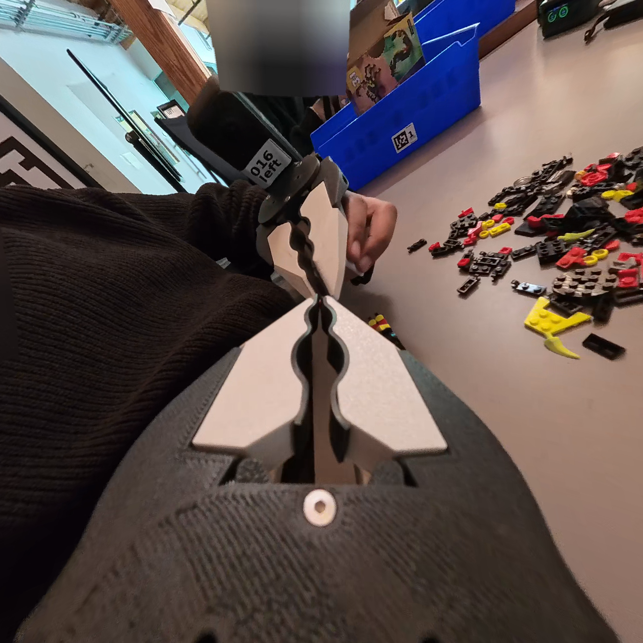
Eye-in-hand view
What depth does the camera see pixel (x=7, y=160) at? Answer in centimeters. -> ~57.2 centimeters
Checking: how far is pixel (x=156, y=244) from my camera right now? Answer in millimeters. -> ~339 millimeters
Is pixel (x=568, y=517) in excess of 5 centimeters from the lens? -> Yes
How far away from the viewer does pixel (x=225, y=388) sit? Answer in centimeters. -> ~7.9 centimeters
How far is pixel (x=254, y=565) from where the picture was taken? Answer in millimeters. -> ~43 millimeters
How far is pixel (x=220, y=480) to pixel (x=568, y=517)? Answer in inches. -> ~6.4 inches
